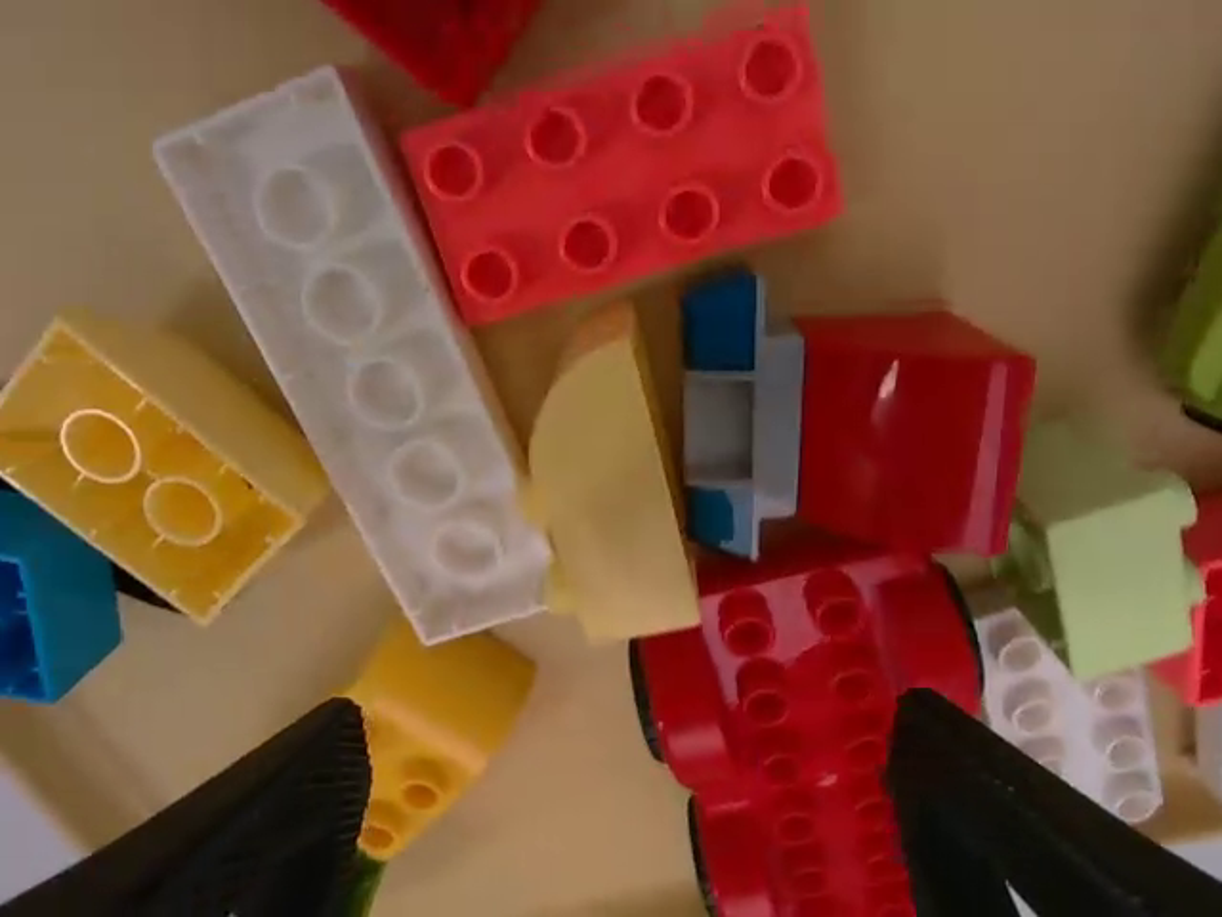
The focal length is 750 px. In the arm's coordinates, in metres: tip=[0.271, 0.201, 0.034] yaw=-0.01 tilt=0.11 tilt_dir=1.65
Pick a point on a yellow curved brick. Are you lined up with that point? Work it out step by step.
Yellow curved brick: pixel (611, 480)
Where the gripper would land: (632, 601)
Error right in the picture ≈ -0.003 m
Error up in the picture ≈ 0.022 m
Picture right, in the arm's axes = (cos(yaw), sin(yaw)) = (cos(-0.01), sin(-0.01)) = (1.000, -0.010)
Picture up, in the arm's axes = (-sin(yaw), cos(yaw)) = (0.010, 1.000)
Move = error right × picture right + error up × picture up = -0.003 × (1.000, -0.010) + 0.022 × (0.010, 1.000) = (-0.003, 0.022) m
New position = tip + move = (0.271, 0.201) + (-0.003, 0.022) = (0.268, 0.223) m
Length of the move = √((-0.003)² + 0.022²) = 0.022 m
Lined up (within 0.02 m)? 0.022 ≥ 0.02, so no
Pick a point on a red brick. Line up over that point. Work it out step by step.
Red brick: pixel (621, 170)
Where the gripper would land: (632, 601)
Error right in the picture ≈ -0.002 m
Error up in the picture ≈ 0.068 m
Picture right, in the arm's axes = (cos(yaw), sin(yaw)) = (cos(-0.01), sin(-0.01)) = (1.000, -0.010)
Picture up, in the arm's axes = (-sin(yaw), cos(yaw)) = (0.010, 1.000)
Move = error right × picture right + error up × picture up = -0.002 × (1.000, -0.010) + 0.068 × (0.010, 1.000) = (-0.001, 0.068) m
New position = tip + move = (0.271, 0.201) + (-0.001, 0.068) = (0.270, 0.269) m
Length of the move = √((-0.001)² + 0.068²) = 0.068 m
Lined up before moving (within 0.02 m)? 0.068 ≥ 0.02, so no
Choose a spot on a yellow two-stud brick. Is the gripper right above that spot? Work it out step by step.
Yellow two-stud brick: pixel (163, 461)
Where the gripper would land: (632, 601)
Error right in the picture ≈ -0.080 m
Error up in the picture ≈ 0.022 m
Picture right, in the arm's axes = (cos(yaw), sin(yaw)) = (cos(-0.01), sin(-0.01)) = (1.000, -0.010)
Picture up, in the arm's axes = (-sin(yaw), cos(yaw)) = (0.010, 1.000)
Move = error right × picture right + error up × picture up = -0.080 × (1.000, -0.010) + 0.022 × (0.010, 1.000) = (-0.080, 0.023) m
New position = tip + move = (0.271, 0.201) + (-0.080, 0.023) = (0.191, 0.224) m
Length of the move = √((-0.080)² + 0.023²) = 0.083 m
Lined up (within 0.02 m)? 0.083 ≥ 0.02, so no
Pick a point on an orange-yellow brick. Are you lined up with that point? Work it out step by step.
Orange-yellow brick: pixel (436, 726)
Where the gripper would land: (632, 601)
Error right in the picture ≈ -0.041 m
Error up in the picture ≈ -0.038 m
Picture right, in the arm's axes = (cos(yaw), sin(yaw)) = (cos(-0.01), sin(-0.01)) = (1.000, -0.010)
Picture up, in the arm's axes = (-sin(yaw), cos(yaw)) = (0.010, 1.000)
Move = error right × picture right + error up × picture up = -0.041 × (1.000, -0.010) + (-0.038) × (0.010, 1.000) = (-0.041, -0.038) m
New position = tip + move = (0.271, 0.201) + (-0.041, -0.038) = (0.230, 0.163) m
Length of the move = √((-0.041)² + (-0.038)²) = 0.056 m
Lined up (within 0.02 m)? 0.056 ≥ 0.02, so no
